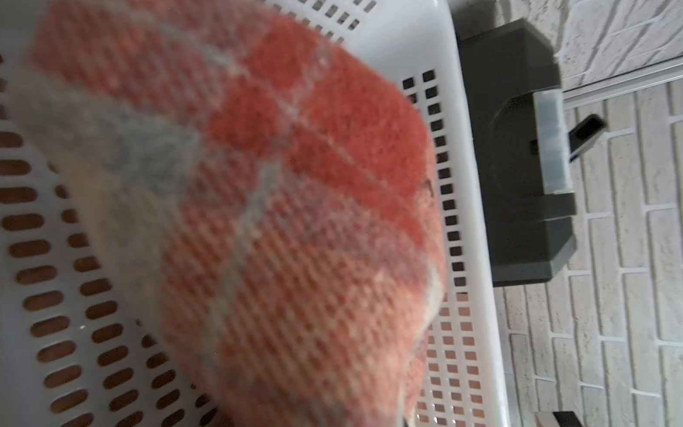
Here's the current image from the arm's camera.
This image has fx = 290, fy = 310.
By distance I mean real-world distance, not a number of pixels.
From the spot at pixel x=634, y=176 to the spot at pixel x=583, y=403 it is 501 mm.
From the spot at pixel x=508, y=222 to the spot at pixel x=615, y=185 it is 593 mm.
From the spot at pixel x=531, y=220 to the spot at pixel x=568, y=295 it is 625 mm.
Seen from the camera, the spot at pixel x=587, y=394 lies at a depth of 662 mm.
